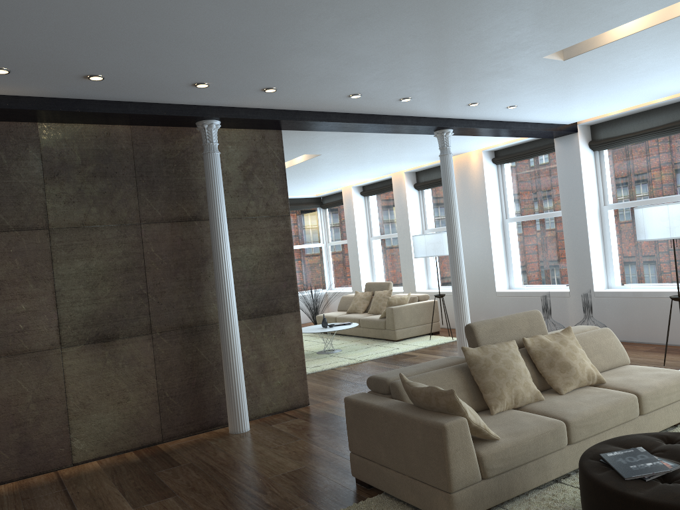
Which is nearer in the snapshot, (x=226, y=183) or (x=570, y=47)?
(x=570, y=47)

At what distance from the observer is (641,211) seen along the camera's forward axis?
246 inches

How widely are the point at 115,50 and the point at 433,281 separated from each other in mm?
8538

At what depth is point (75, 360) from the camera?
16.4ft

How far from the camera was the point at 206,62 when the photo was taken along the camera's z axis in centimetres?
417

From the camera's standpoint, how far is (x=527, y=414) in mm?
3820

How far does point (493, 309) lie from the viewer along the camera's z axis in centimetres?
975

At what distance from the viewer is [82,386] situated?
5.01 metres

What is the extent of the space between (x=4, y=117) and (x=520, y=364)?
172 inches

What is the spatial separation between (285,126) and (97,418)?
10.6 feet

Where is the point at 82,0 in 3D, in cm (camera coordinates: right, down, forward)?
(-134, -132, 306)

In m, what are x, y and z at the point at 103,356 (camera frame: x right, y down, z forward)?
(-2.05, 0.89, 5.12)

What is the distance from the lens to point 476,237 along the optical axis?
9935 mm

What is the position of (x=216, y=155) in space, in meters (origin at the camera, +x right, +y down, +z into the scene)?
(-1.15, -0.93, 5.45)

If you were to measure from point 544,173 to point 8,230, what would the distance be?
737 centimetres

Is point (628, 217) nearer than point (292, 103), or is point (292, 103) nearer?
point (292, 103)

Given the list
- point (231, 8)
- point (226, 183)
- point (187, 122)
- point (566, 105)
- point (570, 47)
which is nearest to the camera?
point (231, 8)

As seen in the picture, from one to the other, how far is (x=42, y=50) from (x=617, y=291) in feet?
23.7

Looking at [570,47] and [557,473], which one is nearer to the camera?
[557,473]

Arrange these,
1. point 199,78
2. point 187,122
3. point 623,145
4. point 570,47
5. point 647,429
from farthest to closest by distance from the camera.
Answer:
point 623,145
point 187,122
point 570,47
point 199,78
point 647,429

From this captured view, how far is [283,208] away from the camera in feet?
20.1

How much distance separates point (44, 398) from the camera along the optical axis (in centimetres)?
486

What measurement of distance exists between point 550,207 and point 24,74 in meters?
7.42
